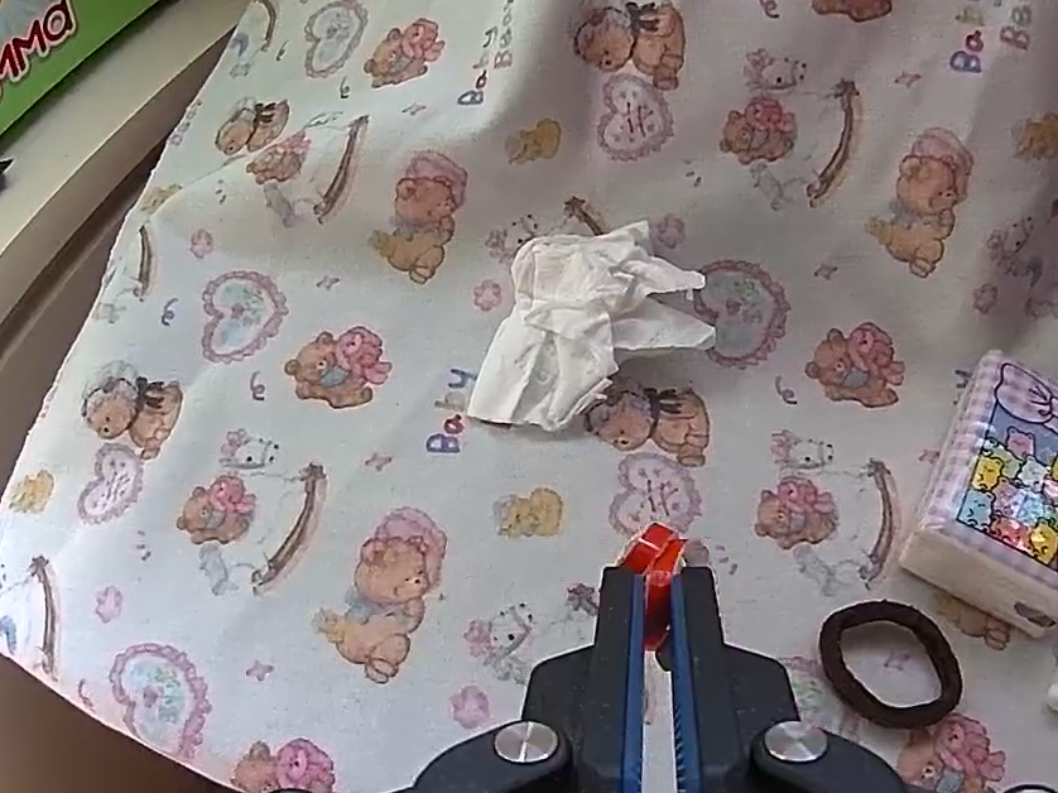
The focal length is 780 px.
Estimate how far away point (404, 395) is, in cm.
23.0
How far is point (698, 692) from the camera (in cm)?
8.9
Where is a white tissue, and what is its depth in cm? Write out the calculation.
Location: (583, 307)
Opposite edges: (478, 373), (670, 263)
Size in the image = sqrt((670 - 478)^2 + (373 - 263)^2) = 221 px
True size ≈ 6.7 cm
Distance = focal length * true size / size in the image = 780 * 6.7 / 221 = 23.6 cm
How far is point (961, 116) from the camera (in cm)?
21.9
